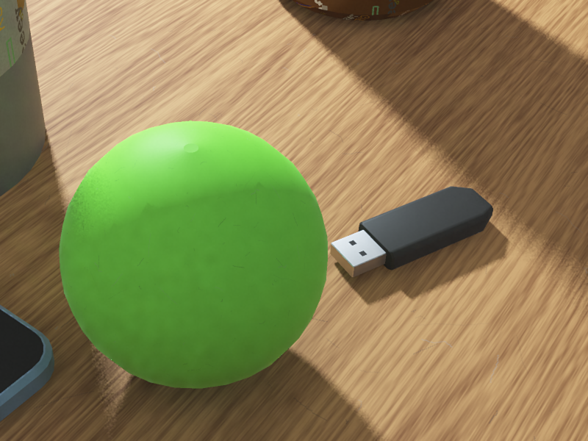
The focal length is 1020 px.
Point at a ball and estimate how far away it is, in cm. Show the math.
Pixel: (193, 254)
Edges: (59, 255), (327, 255)
Size in the image = 327 - 59 = 268 px
Physical size ~ 6.4 cm
Depth = focal length * physical size / size in the image = 1020 * 6.4 / 268 = 24.4 cm
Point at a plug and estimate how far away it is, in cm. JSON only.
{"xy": [413, 230], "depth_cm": 30.5}
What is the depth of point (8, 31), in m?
0.299
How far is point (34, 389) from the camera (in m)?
0.261
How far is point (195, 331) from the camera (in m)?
0.227
